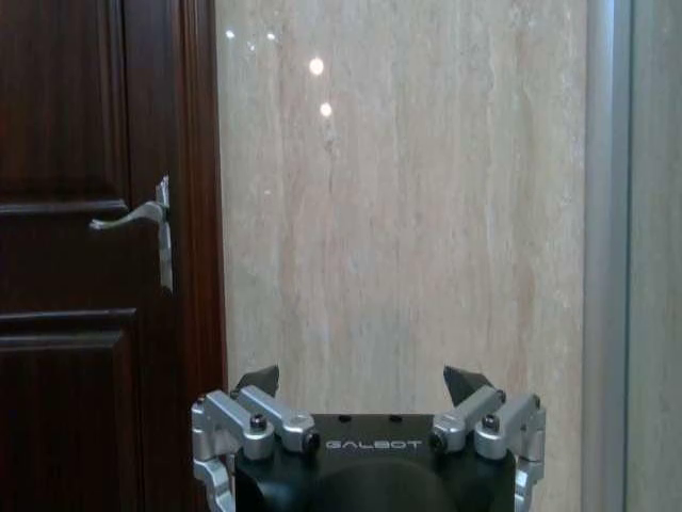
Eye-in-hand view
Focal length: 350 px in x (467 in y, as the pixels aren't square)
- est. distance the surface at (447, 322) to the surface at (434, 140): 7.7 inches.
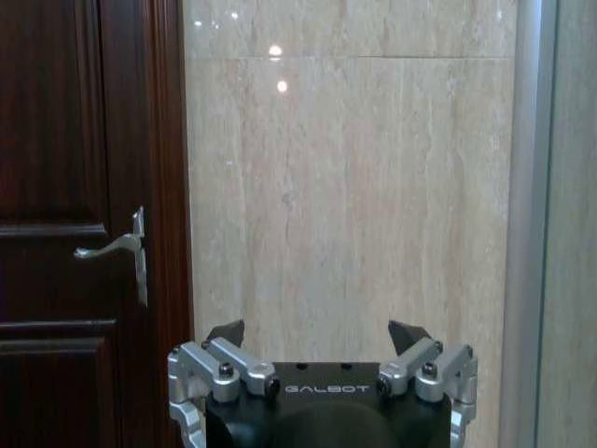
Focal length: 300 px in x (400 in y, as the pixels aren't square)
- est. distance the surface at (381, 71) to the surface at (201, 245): 13.7 inches.
